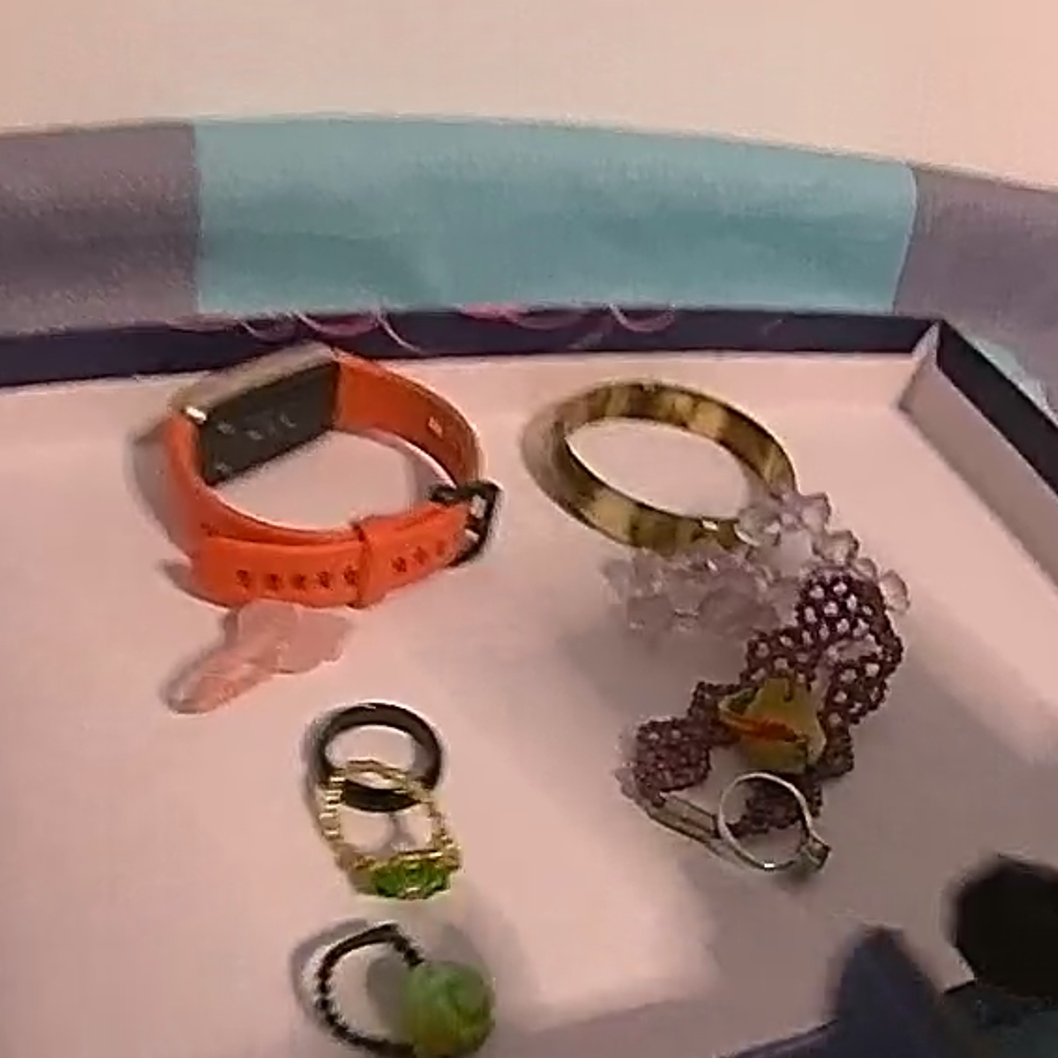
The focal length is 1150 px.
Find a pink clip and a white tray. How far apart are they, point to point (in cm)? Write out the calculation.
Pink clip: at (257, 668), depth: about 20.9 cm
White tray: at (42, 883), depth: about 17.3 cm
Difference across the image: about 4.5 cm
Depth difference = 20.9 - 17.3 = 3.6 cm
Distance = sqrt(difference across the image^2 + depth difference^2) = sqrt(4.5^2 + 3.6^2) = 5.8 cm
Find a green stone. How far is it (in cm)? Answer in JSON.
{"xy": [406, 873], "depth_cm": 17.6}
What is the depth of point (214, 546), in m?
0.213
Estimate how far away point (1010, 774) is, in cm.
20.9
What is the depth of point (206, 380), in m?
0.239
